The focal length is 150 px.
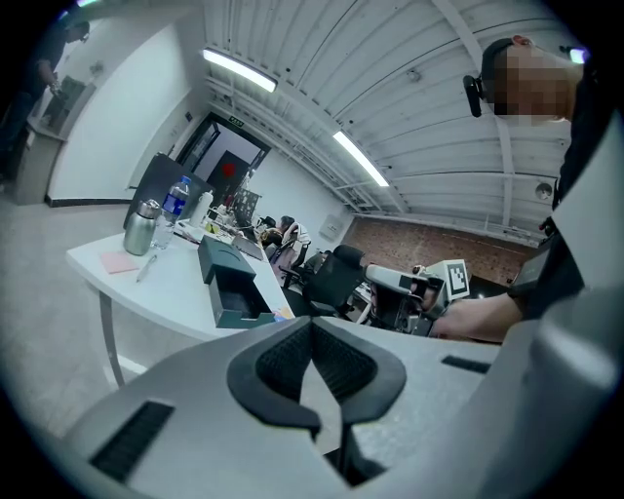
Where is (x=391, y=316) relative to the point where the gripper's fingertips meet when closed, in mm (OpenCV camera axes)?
(129, 62, 112)

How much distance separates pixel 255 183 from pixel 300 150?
133.3 cm

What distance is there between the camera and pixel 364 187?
319.3 centimetres

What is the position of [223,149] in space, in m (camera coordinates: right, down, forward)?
(-2.239, -2.542, 3.015)

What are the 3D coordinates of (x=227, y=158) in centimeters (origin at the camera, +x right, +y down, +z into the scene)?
(-213.5, -231.3, 311.4)

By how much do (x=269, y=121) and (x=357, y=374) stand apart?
3404 millimetres

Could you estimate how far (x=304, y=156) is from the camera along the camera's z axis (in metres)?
3.178

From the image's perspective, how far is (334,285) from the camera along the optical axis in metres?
1.286

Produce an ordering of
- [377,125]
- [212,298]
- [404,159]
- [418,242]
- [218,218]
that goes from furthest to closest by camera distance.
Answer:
[418,242]
[404,159]
[377,125]
[218,218]
[212,298]

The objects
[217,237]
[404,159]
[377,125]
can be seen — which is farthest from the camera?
[404,159]

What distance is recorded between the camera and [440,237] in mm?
2220

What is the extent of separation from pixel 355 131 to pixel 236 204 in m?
2.081

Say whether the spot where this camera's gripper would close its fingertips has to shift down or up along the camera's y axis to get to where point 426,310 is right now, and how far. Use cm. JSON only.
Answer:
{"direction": "down", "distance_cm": 4.2}

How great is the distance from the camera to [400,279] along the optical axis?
0.203 m

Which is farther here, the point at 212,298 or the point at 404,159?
the point at 404,159

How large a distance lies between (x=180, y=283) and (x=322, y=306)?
0.822 meters

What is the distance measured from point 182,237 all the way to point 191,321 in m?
0.451

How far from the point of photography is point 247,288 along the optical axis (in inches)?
17.12

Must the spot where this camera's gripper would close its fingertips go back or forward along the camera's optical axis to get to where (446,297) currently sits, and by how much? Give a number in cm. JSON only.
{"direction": "forward", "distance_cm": 6.4}

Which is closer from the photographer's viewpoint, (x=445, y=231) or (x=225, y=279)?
(x=225, y=279)

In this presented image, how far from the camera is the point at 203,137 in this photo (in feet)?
8.168

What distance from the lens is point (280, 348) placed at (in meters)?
0.072

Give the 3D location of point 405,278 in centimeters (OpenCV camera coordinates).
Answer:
(14.3, 4.5, 20.1)

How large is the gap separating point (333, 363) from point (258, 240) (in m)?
1.438

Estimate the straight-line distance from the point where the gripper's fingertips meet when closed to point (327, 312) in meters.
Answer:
0.923

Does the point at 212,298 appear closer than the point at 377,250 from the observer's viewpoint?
Yes

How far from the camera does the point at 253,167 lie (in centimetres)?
320.1
